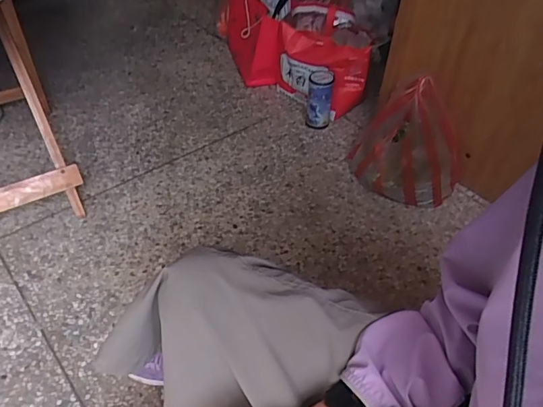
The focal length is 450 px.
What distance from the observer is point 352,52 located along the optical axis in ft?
4.39

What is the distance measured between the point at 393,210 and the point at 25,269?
90.2cm

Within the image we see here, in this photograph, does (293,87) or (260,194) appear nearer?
(260,194)

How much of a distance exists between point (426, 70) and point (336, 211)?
0.42 metres

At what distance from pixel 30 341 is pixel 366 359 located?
30.00 inches

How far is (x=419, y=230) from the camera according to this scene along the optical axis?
3.770 ft

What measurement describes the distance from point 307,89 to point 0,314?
1016 millimetres

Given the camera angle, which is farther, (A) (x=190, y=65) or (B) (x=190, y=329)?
(A) (x=190, y=65)

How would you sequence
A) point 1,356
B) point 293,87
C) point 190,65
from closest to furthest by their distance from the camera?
point 1,356 → point 293,87 → point 190,65

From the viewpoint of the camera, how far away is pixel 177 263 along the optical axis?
449 millimetres

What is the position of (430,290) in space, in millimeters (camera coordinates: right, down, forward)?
(355, 194, 1011)

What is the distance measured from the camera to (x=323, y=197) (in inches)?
47.91

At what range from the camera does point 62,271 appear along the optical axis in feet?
3.35

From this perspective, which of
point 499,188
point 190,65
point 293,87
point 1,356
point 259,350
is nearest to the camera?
point 259,350

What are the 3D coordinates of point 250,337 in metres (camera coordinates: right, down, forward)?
(-0.020, 0.130, 0.438)

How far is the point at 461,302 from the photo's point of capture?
40.8 cm

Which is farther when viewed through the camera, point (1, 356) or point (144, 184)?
point (144, 184)

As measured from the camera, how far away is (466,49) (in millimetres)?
1059

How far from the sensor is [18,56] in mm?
1069

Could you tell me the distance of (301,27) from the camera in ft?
5.00

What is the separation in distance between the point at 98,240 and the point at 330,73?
80.5cm

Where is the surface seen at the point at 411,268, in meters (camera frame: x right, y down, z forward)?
(0.326, 0.152, 1.058)

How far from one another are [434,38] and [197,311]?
38.35 inches
